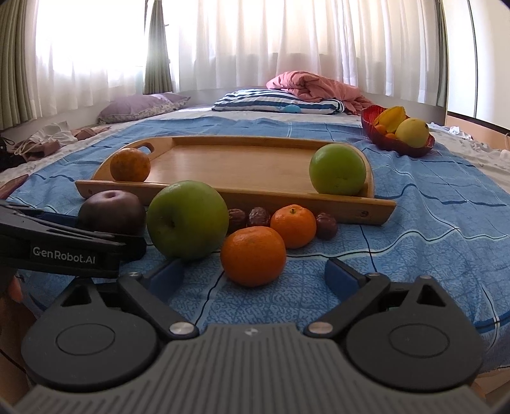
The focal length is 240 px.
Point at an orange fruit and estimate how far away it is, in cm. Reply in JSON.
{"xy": [254, 253], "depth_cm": 13.4}
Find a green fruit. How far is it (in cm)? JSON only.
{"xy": [188, 214], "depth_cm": 14.4}
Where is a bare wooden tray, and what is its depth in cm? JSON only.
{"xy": [252, 171], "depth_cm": 31.5}
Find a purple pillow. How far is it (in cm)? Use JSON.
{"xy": [135, 107], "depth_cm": 125.0}
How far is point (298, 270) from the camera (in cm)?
15.4
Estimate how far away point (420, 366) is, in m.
0.034
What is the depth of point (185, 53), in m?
1.595
